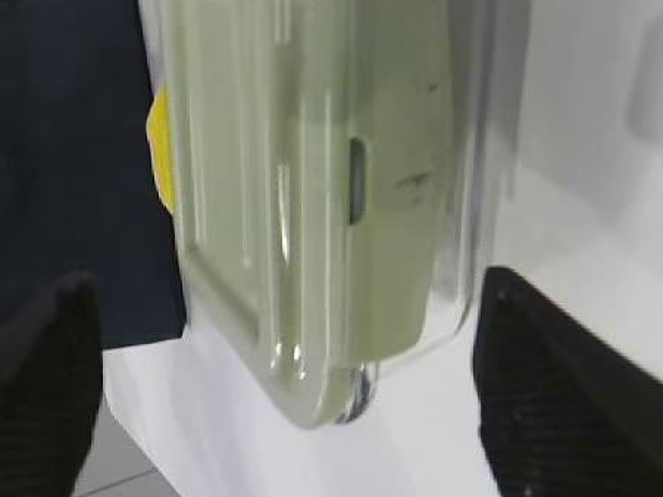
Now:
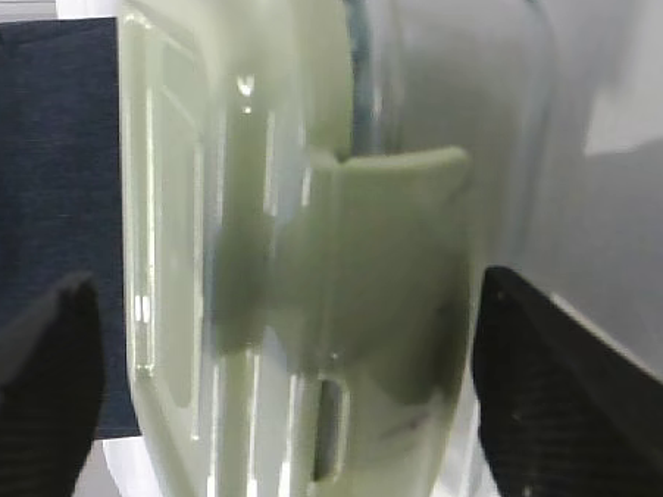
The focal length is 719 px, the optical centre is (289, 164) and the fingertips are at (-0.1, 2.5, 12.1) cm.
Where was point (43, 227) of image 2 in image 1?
[55, 160]
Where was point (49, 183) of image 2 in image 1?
[58, 121]
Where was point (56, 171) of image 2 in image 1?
[63, 110]
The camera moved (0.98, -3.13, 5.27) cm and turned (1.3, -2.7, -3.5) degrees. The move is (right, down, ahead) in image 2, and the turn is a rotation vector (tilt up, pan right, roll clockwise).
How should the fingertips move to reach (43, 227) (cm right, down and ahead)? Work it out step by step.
In image 1: (55, 160)
Lens distortion: small
With the camera's turn undone = (55, 160) rotated by (-1.3, 2.7, 3.5) degrees = (92, 163)
Disparity in y = 163 - 227 = -64 px
Pixels from centre = 163 - 164 = -1 px
Depth = (focal length * move down - pixels from centre * move ahead) / disparity = (719 * (-3.13) - (-1) * 5.27) / (-64) = (-2250.47 - (-5.27)) / (-64) = -2245.2 / (-64) = 35.1 cm
Right of the camera = (x - centre x) * depth / focal length = (43 - 289) * 35.1 / 719 = -12.0 cm
Down from the camera = (y - centre y) * depth / focal length = (227 - 164) * 35.1 / 719 = 3.1 cm
From the fingertips = (right, down, depth) - fingertips = (-12.0, 3.1, 35.1) - (-0.1, 2.5, 12.1) = (-11.9, 0.6, 23.0) cm
Would closing now pinch that exact spot? no
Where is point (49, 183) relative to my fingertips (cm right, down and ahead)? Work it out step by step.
In image 1: (58, 121)
Lens distortion: small
With the camera's turn undone = (58, 121) rotated by (-1.3, 2.7, 3.5) degrees = (98, 125)
Disparity in y = 125 - 183 = -58 px
Pixels from centre = 125 - 164 = -39 px
Depth = (focal length * move down - pixels from centre * move ahead) / disparity = (719 * (-3.13) - (-39) * 5.27) / (-58) = (-2250.47 - (-205.53)) / (-58) = -2044.94 / (-58) = 35.3 cm
Right of the camera = (x - centre x) * depth / focal length = (49 - 289) * 35.3 / 719 = -11.8 cm
Down from the camera = (y - centre y) * depth / focal length = (183 - 164) * 35.3 / 719 = 0.9 cm
From the fingertips = (right, down, depth) - fingertips = (-11.8, 0.9, 35.3) - (-0.1, 2.5, 12.1) = (-11.7, -1.6, 23.2) cm
Would closing now pinch that exact spot? no
